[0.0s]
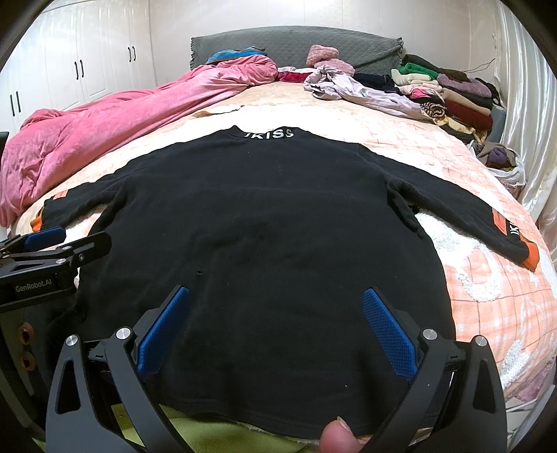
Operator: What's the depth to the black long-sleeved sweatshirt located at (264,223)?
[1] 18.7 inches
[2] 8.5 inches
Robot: 2
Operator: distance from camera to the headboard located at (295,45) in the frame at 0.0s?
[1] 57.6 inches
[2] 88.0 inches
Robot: 1
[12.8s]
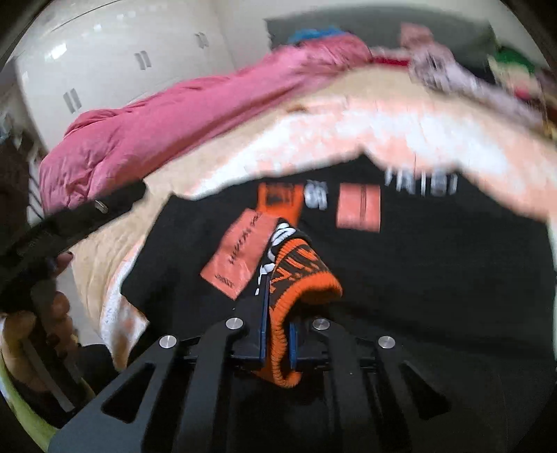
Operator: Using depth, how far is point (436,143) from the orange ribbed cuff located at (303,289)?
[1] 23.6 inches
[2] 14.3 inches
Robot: 2
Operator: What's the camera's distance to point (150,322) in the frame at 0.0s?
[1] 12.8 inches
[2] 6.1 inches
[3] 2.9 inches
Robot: 3
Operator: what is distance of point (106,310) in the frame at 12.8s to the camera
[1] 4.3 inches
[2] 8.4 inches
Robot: 2
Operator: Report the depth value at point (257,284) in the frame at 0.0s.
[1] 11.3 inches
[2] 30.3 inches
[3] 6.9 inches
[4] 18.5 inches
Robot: 3
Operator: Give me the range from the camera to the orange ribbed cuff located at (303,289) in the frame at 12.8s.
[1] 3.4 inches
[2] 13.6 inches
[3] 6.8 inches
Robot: 1
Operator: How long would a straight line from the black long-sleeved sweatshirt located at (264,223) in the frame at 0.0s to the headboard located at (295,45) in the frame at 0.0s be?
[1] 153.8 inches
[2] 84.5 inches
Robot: 2
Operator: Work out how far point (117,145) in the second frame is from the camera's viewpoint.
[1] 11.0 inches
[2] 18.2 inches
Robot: 2
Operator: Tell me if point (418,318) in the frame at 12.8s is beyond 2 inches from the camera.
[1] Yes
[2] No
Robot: 1
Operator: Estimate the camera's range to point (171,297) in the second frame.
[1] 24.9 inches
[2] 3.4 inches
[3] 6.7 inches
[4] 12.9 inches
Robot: 3
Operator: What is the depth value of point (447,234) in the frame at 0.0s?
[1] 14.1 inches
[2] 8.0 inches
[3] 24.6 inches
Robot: 2
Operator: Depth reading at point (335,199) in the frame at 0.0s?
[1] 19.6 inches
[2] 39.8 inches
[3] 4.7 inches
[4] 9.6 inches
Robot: 4
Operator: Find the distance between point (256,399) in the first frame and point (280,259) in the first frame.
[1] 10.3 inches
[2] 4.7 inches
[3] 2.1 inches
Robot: 2
